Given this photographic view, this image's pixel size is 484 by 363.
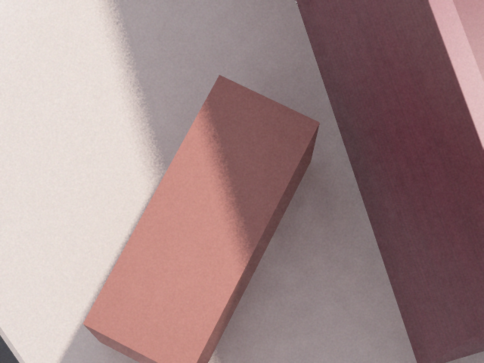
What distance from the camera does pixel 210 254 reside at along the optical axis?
37.8cm

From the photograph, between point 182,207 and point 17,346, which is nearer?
point 182,207

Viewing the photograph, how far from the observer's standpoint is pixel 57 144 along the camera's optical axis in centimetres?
44.1

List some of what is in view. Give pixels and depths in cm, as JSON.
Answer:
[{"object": "block", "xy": [204, 228], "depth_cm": 38.1}]

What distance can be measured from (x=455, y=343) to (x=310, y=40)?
160 millimetres

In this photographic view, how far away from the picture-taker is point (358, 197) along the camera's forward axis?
17.13 inches

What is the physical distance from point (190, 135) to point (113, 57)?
0.08 m

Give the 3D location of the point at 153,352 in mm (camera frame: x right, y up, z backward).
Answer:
(-31, -59, -369)

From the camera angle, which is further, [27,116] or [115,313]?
[27,116]

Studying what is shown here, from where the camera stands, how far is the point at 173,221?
0.38 meters

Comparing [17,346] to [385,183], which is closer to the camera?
[385,183]

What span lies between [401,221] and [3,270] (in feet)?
0.53

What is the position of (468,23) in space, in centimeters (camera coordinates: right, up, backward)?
(9.7, 6.8, -45.4)

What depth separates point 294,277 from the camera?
1.397ft

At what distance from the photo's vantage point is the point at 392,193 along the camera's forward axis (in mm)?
376

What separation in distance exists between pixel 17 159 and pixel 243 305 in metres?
0.11

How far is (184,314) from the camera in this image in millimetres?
372

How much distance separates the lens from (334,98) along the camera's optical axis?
0.43m
